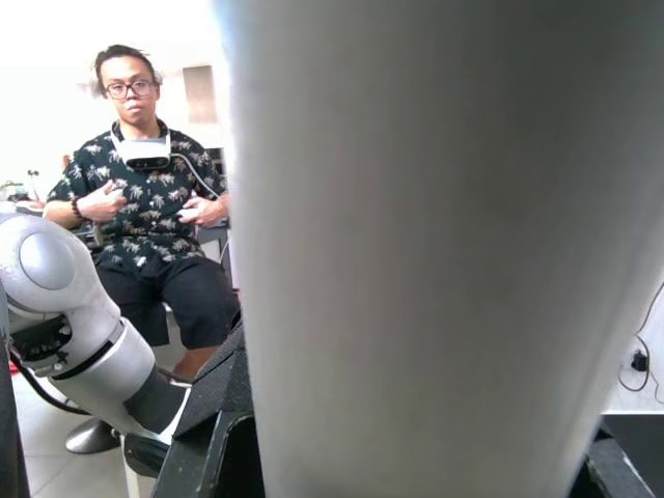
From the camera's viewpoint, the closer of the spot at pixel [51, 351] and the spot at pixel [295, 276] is the spot at pixel [295, 276].
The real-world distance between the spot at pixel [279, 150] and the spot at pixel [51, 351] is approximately 31 cm.
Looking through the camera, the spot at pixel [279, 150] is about 5 cm away.
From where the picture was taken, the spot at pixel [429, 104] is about 4 cm away.
